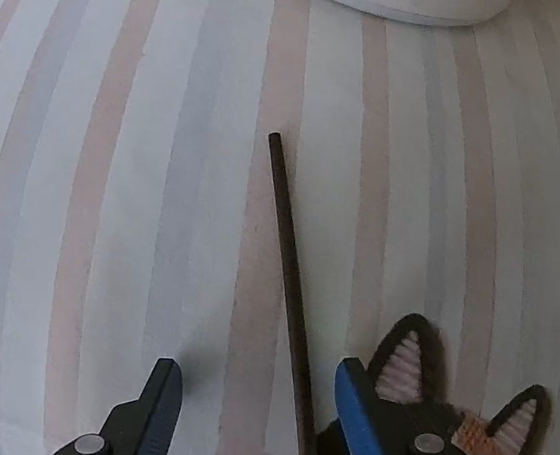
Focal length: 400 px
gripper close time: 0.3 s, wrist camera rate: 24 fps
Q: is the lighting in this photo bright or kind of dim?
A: it's kind of dim, with soft and muted light.
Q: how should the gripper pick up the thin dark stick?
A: pinch it gently across its width
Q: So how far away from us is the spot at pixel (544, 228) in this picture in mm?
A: About 144 millimeters.
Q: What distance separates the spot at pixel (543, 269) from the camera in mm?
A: About 140 millimeters.
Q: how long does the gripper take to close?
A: the gripper takes 0.3 s to close.
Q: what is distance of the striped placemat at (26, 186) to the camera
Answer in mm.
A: About 125 millimeters.
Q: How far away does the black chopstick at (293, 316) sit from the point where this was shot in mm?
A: About 124 millimeters.
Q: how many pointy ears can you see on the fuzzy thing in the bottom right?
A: there are two pointy ears.
